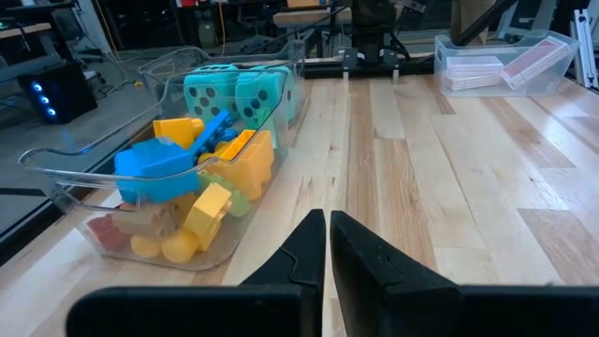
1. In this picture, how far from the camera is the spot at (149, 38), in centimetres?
521.9
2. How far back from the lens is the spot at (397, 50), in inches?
26.8
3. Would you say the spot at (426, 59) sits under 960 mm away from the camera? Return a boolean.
true
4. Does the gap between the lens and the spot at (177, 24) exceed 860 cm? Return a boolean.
false
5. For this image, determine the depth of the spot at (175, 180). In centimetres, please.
24.4
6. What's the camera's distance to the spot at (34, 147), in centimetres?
268.2
